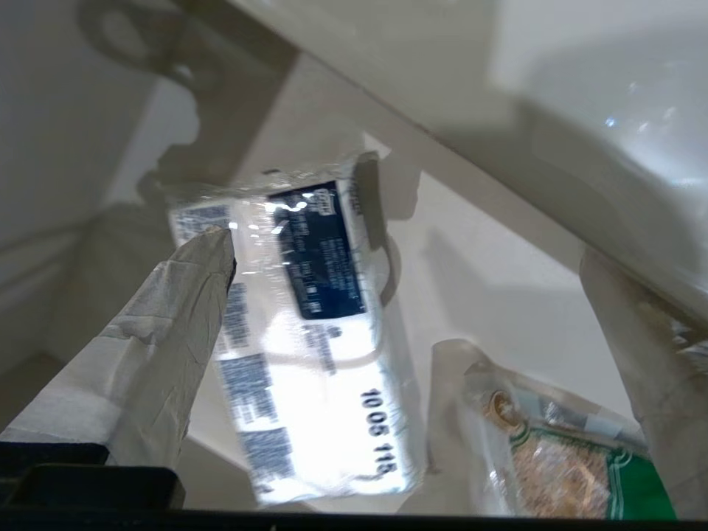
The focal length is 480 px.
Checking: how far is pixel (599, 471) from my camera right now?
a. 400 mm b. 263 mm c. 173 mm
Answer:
b
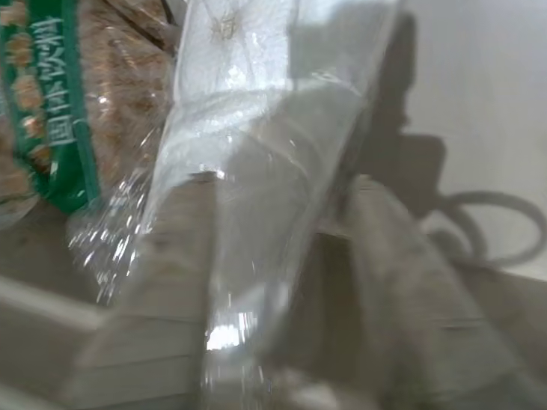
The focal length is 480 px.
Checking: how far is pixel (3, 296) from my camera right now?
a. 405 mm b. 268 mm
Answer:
b
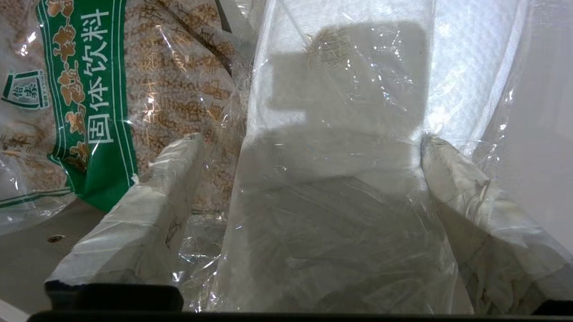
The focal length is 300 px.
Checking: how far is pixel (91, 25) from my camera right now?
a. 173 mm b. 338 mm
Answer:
a
